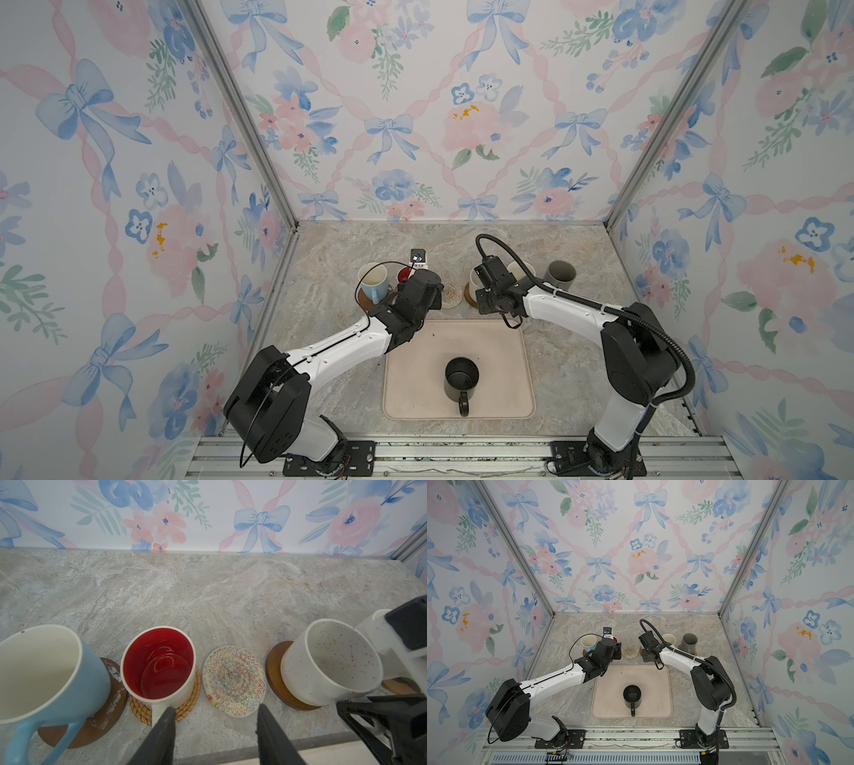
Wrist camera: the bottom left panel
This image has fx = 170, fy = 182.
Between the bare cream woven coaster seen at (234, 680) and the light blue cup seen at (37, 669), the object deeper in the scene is the bare cream woven coaster.
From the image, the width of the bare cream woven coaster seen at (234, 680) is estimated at 4.0 inches.
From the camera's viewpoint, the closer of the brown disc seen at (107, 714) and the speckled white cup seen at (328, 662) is the brown disc.
